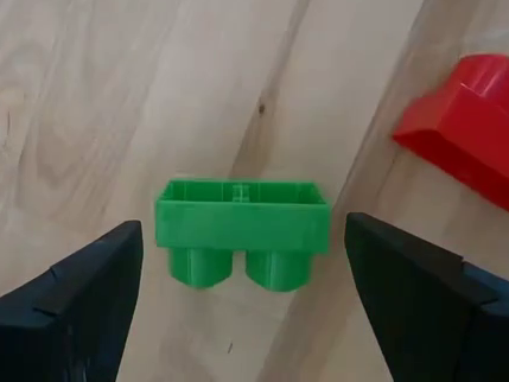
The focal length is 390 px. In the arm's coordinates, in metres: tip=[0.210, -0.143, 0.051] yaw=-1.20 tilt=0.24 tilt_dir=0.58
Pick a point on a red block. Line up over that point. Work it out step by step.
Red block: pixel (491, 133)
Where the gripper would land: (231, 224)
Gap right in the image ≈ 0.083 m
Gap up in the image ≈ 0.030 m
Image right, in the arm's axes = (cos(yaw), sin(yaw)) = (cos(-1.20), sin(-1.20)) = (0.362, -0.932)
Image up, in the arm's axes = (-sin(yaw), cos(yaw)) = (0.932, 0.362)
Move = gap right × image right + gap up × image up = 0.083 × (0.362, -0.932) + 0.030 × (0.932, 0.362) = (0.058, -0.066) m
New position = tip + move = (0.210, -0.143) + (0.058, -0.066) = (0.268, -0.209) m
Distance to move = √(0.058² + (-0.066)²) = 0.088 m
Already lined up (within 0.02 m)? 0.088 ≥ 0.02, so no
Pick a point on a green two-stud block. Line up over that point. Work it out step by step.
Green two-stud block: pixel (243, 218)
Where the gripper would land: (231, 224)
Gap right in the image ≈ 0.004 m
Gap up in the image ≈ 0.002 m
Image right, in the arm's axes = (cos(yaw), sin(yaw)) = (cos(-1.20), sin(-1.20)) = (0.362, -0.932)
Image up, in the arm's axes = (-sin(yaw), cos(yaw)) = (0.932, 0.362)
Move = gap right × image right + gap up × image up = 0.004 × (0.362, -0.932) + 0.002 × (0.932, 0.362) = (0.003, -0.003) m
New position = tip + move = (0.210, -0.143) + (0.003, -0.003) = (0.213, -0.146) m
Distance to move = √(0.003² + (-0.003)²) = 0.004 m
Already lined up (within 0.02 m)? 0.004 < 0.02, so yes
